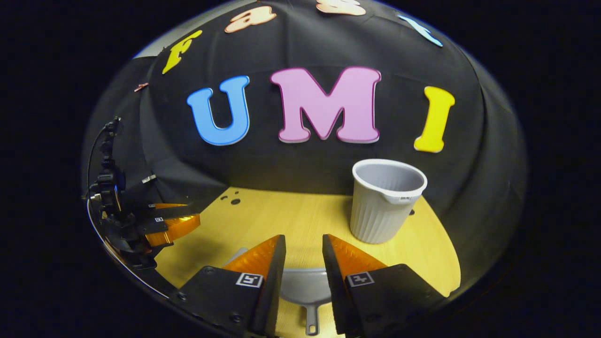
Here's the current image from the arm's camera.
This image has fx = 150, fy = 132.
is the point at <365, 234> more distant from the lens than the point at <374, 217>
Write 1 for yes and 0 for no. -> 1
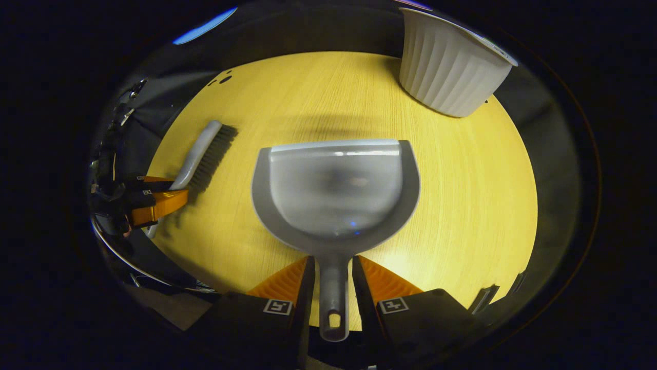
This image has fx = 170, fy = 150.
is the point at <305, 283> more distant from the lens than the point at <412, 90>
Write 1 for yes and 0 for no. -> 0
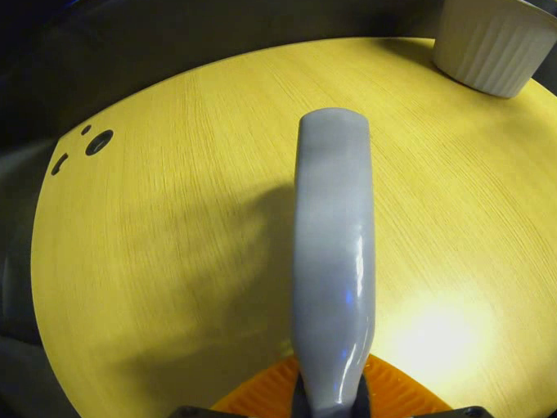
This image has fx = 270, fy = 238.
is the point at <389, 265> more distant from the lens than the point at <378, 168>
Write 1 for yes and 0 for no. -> 0
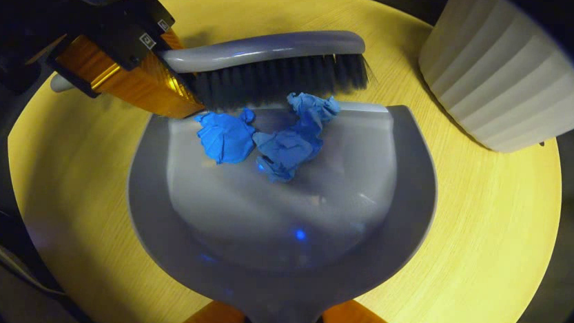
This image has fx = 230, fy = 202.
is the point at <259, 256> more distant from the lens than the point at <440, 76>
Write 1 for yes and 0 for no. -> 0
